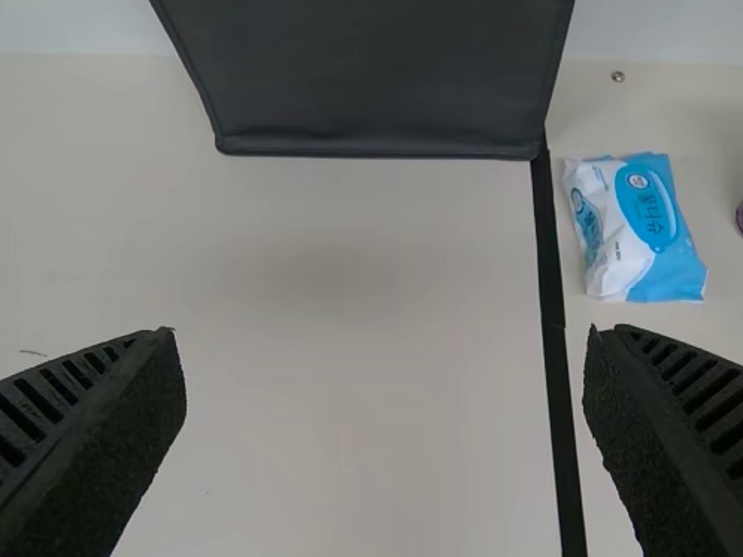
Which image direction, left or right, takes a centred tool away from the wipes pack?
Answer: left
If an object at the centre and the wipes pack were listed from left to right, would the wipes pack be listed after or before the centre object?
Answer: after
